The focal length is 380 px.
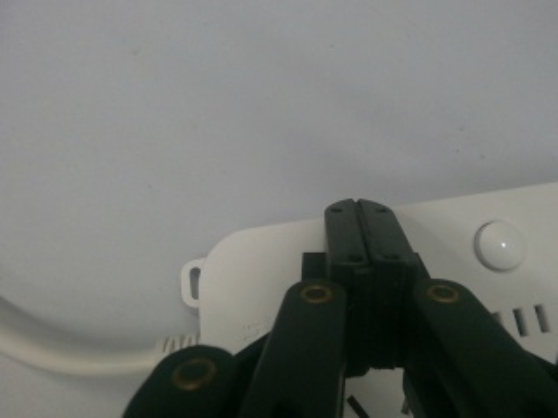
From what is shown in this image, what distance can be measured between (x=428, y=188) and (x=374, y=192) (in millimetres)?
22

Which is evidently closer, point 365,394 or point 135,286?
point 365,394

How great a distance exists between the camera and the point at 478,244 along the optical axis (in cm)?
11.2

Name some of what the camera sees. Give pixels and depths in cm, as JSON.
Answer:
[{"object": "round white switch button", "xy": [499, 242], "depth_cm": 11.1}]

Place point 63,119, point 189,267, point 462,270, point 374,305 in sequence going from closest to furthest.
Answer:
point 374,305 < point 462,270 < point 189,267 < point 63,119

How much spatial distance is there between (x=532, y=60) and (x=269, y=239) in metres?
0.147

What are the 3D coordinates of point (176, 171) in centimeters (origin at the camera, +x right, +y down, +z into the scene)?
(-4.0, -1.5, 15.5)

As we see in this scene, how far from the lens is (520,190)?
0.116 m

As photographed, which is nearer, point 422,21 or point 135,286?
point 135,286

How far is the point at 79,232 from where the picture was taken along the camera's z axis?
0.150 meters

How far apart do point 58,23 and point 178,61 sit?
0.191 ft

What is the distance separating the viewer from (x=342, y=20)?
170mm

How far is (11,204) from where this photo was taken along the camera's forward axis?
0.507 ft

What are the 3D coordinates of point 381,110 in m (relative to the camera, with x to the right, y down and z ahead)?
(0.043, -0.042, 0.158)

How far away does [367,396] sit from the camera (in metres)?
0.083

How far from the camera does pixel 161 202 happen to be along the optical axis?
5.97 inches

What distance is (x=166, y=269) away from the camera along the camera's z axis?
5.69 inches
